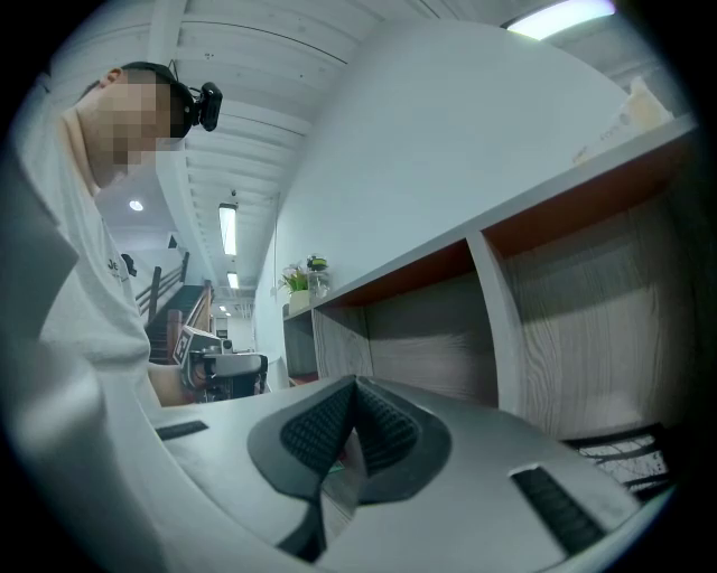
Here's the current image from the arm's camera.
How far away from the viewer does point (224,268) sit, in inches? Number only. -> 124.5
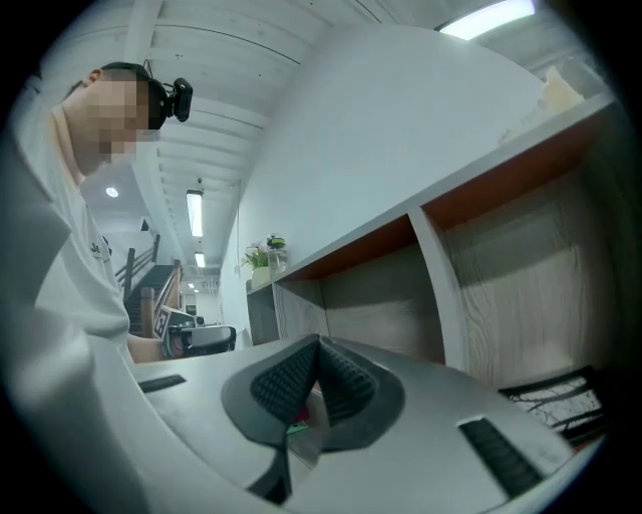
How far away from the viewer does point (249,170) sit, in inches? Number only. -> 52.9
